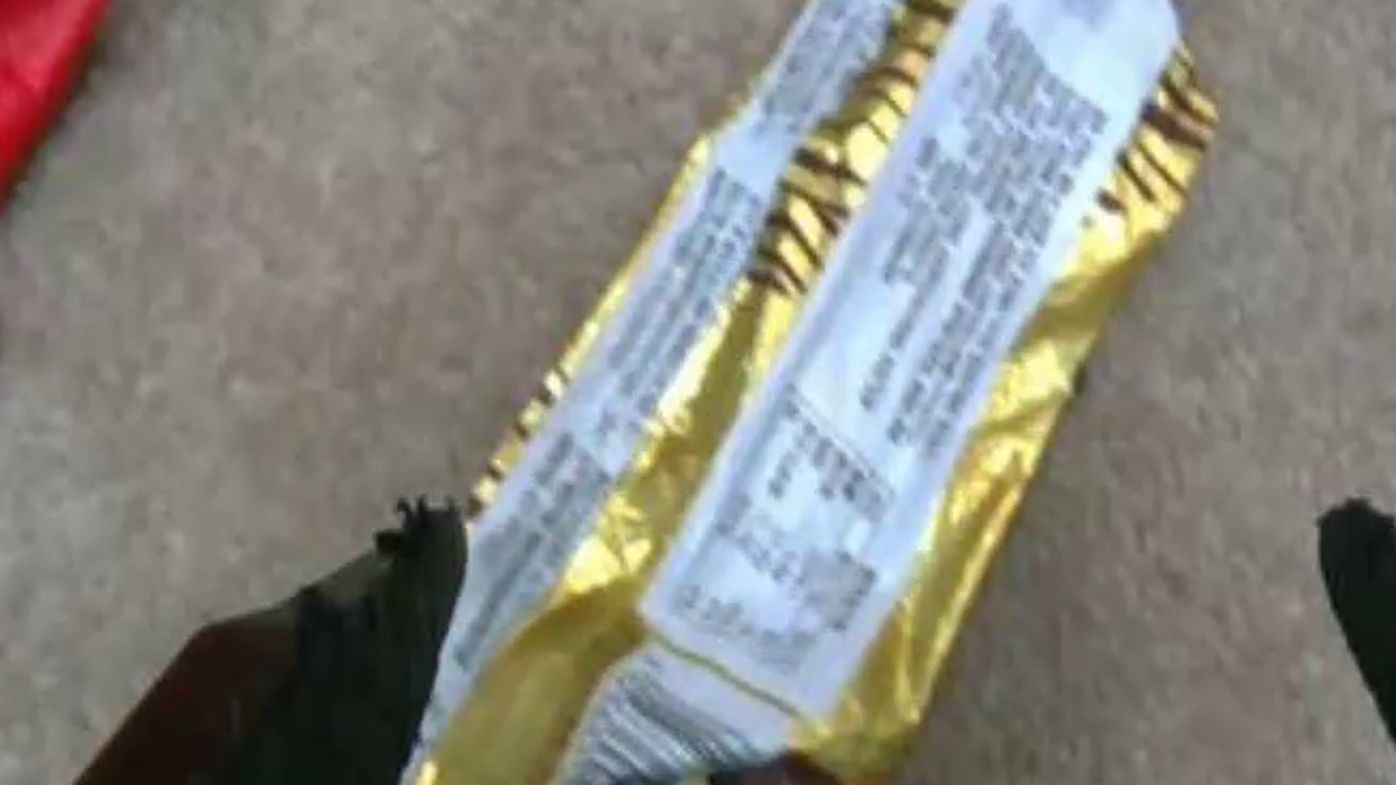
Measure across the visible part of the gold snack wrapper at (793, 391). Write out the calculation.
Actual size ≈ 7.3 cm
Edge pixels: (605, 295), (1015, 504)
Apparent size = √((1015 - 605)² + (504 - 295)²) = 460 px
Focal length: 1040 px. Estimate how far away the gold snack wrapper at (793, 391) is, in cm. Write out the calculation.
Depth = focal length × actual size / apparent size = 1040 × 7.3 / 460 = 16.5 cm
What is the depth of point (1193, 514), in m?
0.173
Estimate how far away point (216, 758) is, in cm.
8.0
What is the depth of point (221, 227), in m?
0.173
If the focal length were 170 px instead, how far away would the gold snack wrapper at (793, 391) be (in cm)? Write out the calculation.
Depth = focal length × actual size / apparent size = 170 × 7.3 / 460 = 2.7 cm
